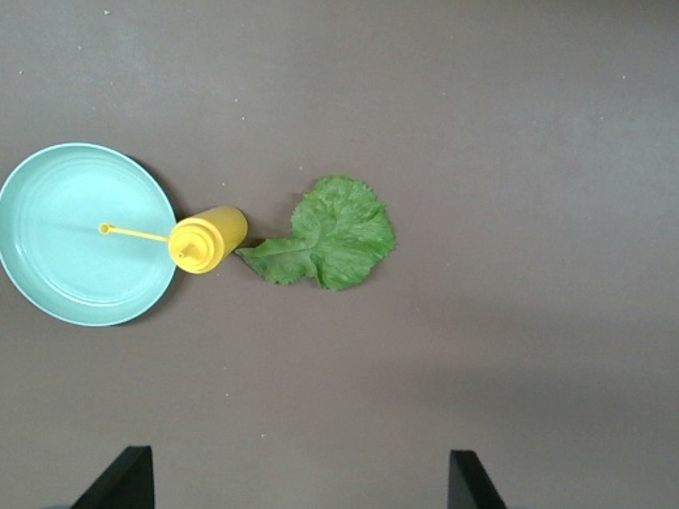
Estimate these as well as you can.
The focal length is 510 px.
(1) Give the distance from the end effector fingertips to the green lettuce leaf. Report lengths in millimeters.
Solution: 401 mm
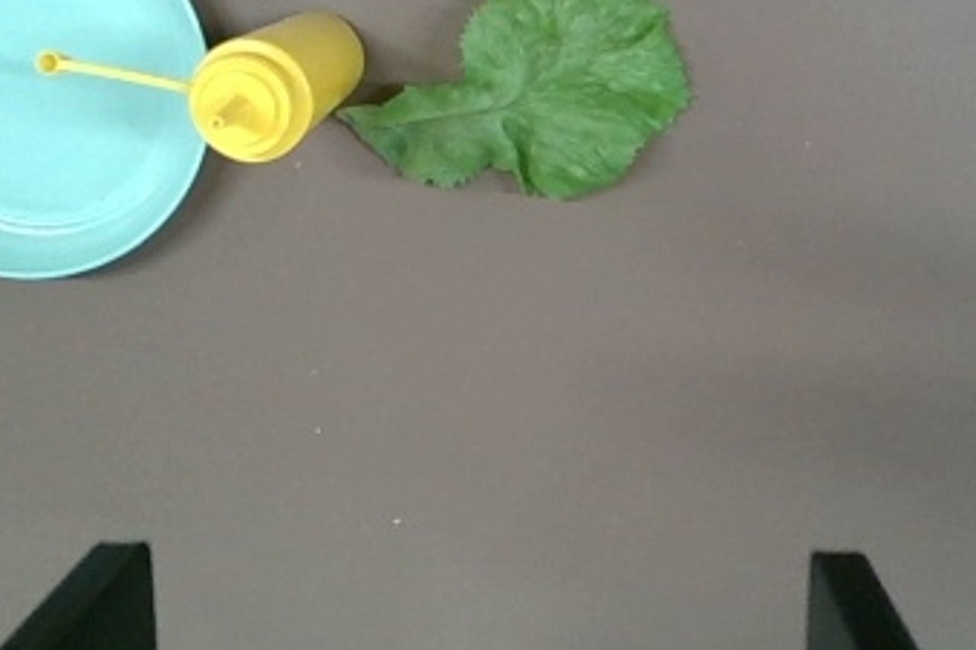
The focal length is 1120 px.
(2) Give the distance from the end effector fingertips to the green lettuce leaf. Report lengths in millimeters.
Solution: 401 mm
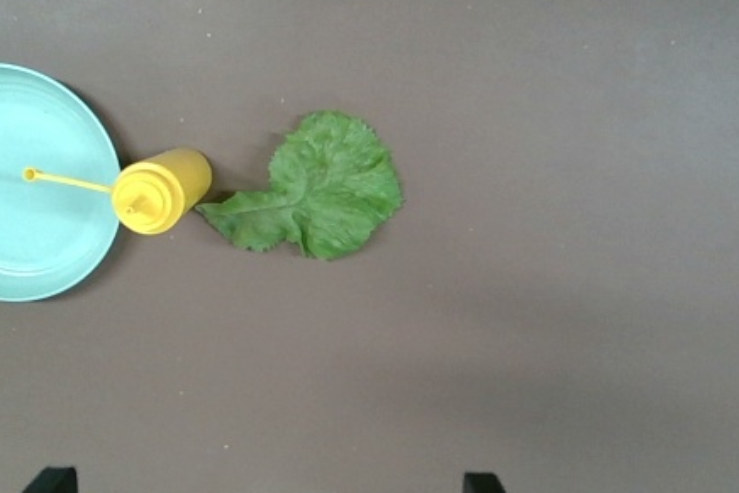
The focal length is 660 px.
(3) Give the distance from the end effector fingertips to the green lettuce leaf. Report lengths in millimeters.
Solution: 404 mm
